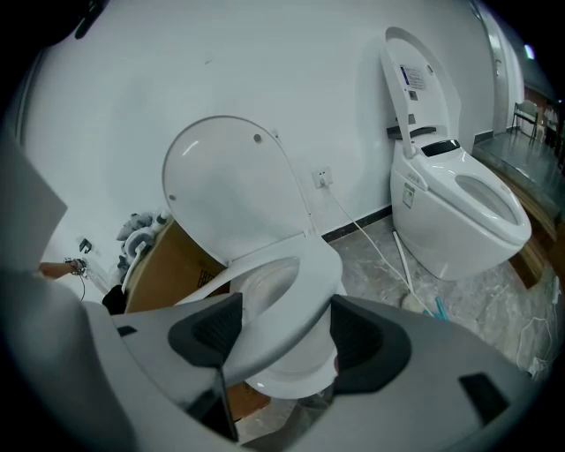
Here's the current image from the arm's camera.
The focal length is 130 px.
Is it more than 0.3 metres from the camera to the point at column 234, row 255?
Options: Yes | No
Yes

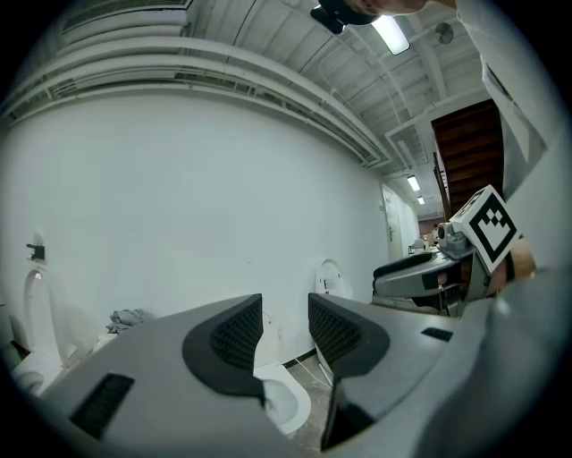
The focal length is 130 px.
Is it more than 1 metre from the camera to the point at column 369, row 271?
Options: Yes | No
Yes

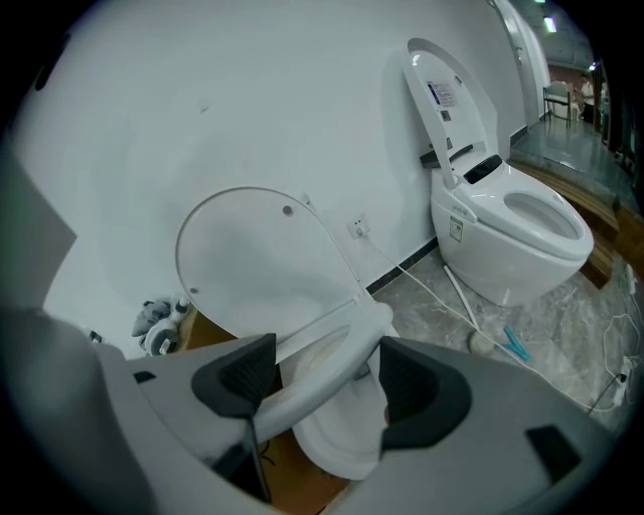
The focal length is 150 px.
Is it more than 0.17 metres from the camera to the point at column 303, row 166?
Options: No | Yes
Yes

